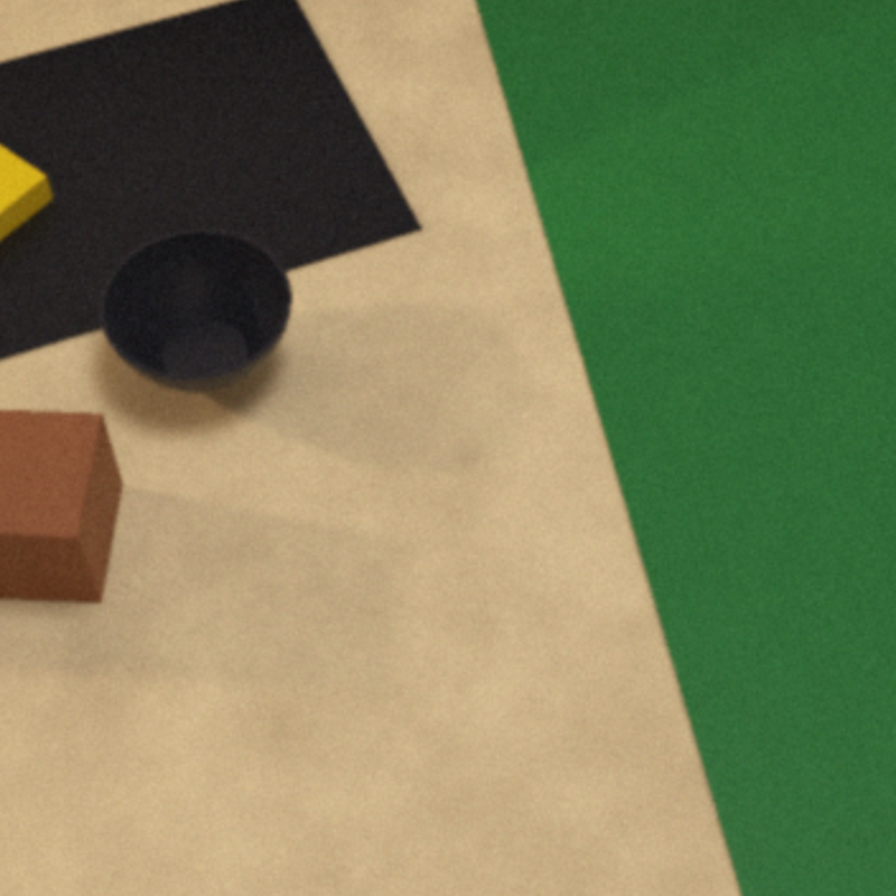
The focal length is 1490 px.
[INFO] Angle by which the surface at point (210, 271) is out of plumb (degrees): 30
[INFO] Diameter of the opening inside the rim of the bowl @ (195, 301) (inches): 3.7
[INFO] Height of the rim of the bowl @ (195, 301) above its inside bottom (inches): 1.8
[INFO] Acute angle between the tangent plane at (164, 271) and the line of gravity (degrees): 26
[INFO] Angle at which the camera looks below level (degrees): 57
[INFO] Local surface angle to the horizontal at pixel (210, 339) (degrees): 0
